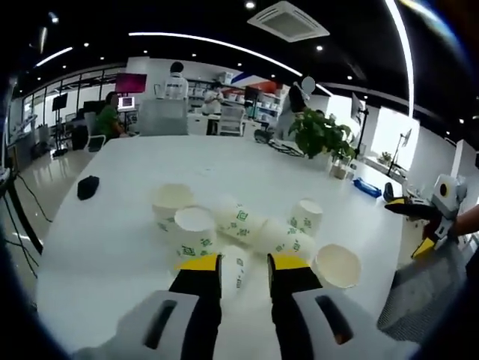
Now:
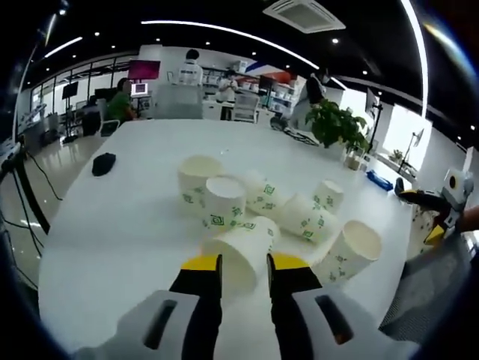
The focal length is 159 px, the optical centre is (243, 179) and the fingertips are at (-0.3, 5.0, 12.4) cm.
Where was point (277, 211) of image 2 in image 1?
[252, 237]
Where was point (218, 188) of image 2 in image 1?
[186, 221]
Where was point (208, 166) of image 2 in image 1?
[179, 195]
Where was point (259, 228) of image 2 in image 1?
[226, 259]
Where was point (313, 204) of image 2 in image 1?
[288, 228]
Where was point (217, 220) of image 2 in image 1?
[188, 250]
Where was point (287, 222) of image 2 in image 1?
[262, 247]
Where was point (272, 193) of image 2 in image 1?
[246, 219]
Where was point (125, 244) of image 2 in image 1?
[108, 268]
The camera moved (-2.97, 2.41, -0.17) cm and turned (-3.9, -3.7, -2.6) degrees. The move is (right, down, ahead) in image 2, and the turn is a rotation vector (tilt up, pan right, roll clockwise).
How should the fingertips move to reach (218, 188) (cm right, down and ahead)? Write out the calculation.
Same point in image 1: (186, 221)
Lens distortion: too large to triangulate
Depth by eye ≈ 19.0 cm
Right of the camera = (x - centre x) × depth / focal length = (218 - 243) × 19.0 / 159 = -3.0 cm
Down from the camera = (y - centre y) × depth / focal length = (188 - 179) × 19.0 / 159 = 1.1 cm
Offset = (right, down, depth) - fingertips = (-3.0, 1.1, 19.0) - (-0.3, 5.0, 12.4) = (-2.7, -3.9, 6.6) cm
Between the fingers? no
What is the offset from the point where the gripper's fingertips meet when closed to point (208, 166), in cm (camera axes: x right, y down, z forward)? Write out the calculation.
Same point in image 1: (179, 195)
Lens distortion: too large to triangulate
Depth by eye ≈ 24.1 cm
Right of the camera ≈ -5.4 cm
Down from the camera ≈ -2.1 cm
Offset = (right, down, depth) - fingertips = (-5.4, -2.1, 24.1) - (-0.3, 5.0, 12.4) = (-5.1, -7.1, 11.7) cm
Between the fingers? no
